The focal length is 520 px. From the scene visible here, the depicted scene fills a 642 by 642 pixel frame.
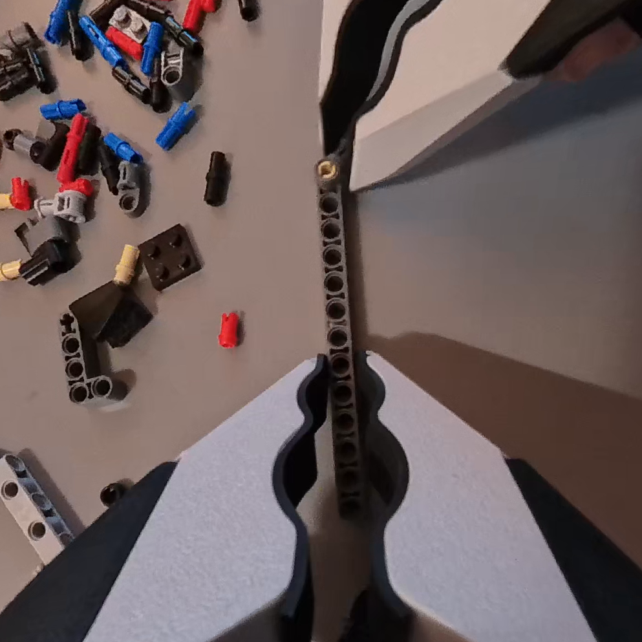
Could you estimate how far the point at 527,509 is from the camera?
0.258 feet

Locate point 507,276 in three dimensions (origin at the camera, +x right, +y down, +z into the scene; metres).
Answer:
(0.054, -0.011, 0.151)

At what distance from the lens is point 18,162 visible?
202mm

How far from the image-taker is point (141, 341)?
6.76 inches

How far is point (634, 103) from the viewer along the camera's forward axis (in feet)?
0.52

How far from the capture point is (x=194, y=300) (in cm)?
17.2

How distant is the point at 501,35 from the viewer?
0.11 metres

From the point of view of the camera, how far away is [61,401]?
172mm

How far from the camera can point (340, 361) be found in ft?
0.49

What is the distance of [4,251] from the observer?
7.61 inches
